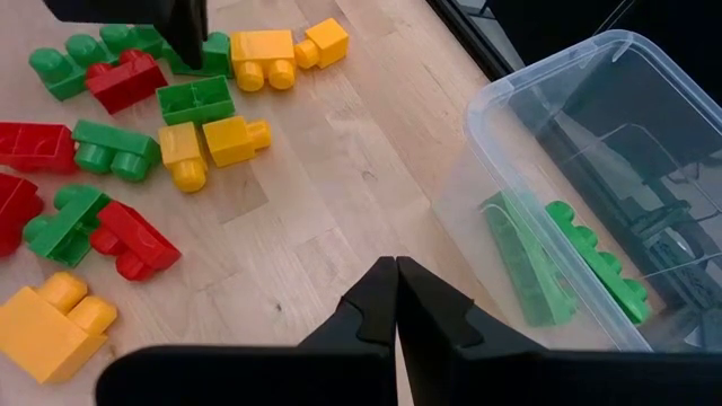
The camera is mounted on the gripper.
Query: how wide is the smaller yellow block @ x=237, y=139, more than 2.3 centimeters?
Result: yes
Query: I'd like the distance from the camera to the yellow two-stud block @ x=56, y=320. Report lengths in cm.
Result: 26.1 centimeters
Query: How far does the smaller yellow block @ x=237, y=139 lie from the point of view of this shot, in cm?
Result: 33.3 centimeters
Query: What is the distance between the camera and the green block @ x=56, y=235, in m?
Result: 0.280 meters
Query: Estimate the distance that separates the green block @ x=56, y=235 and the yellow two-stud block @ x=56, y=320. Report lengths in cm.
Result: 6.6 centimeters
